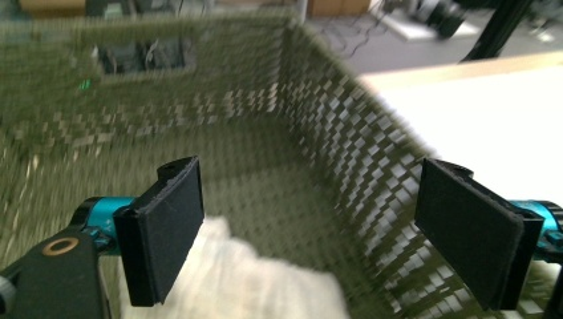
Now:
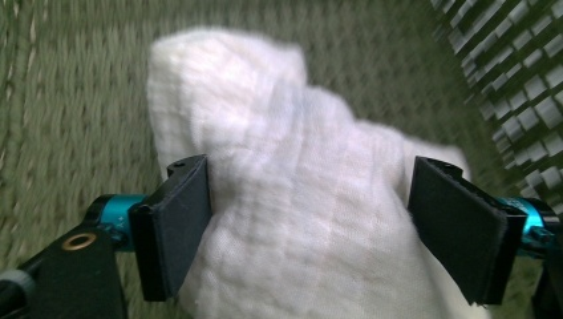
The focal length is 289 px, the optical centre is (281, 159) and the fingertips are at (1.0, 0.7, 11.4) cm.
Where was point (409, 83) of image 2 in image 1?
[300, 226]
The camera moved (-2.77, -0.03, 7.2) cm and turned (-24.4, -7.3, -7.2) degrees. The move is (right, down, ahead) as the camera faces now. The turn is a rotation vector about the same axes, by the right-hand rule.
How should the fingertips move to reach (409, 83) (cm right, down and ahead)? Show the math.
Same point in image 1: (300, 226)
Lens distortion: small
With the camera's turn undone = (300, 226) rotated by (24.4, 7.3, 7.2) degrees = (337, 106)
Parallax in x = 337 - 409 = -72 px
Pixels from centre = 337 - 281 = 56 px
Depth = (focal length * move right - pixels from centre * move ahead) / parallax = (289 * (-2.77) - 56 * 7.2) / (-72) = (-800.53 - 403.2) / (-72) = -1203.73 / (-72) = 16.7 cm
Right of the camera = (x - centre x) * depth / focal length = (409 - 281) * 16.7 / 289 = 7.4 cm
Down from the camera = (y - centre y) * depth / focal length = (83 - 159) * 16.7 / 289 = -4.4 cm
From the fingertips = (right, down, depth) - fingertips = (7.4, -4.4, 16.7) - (1.0, 0.7, 11.4) = (6.4, -5.1, 5.3) cm
Would the fingertips close on that exact spot? no
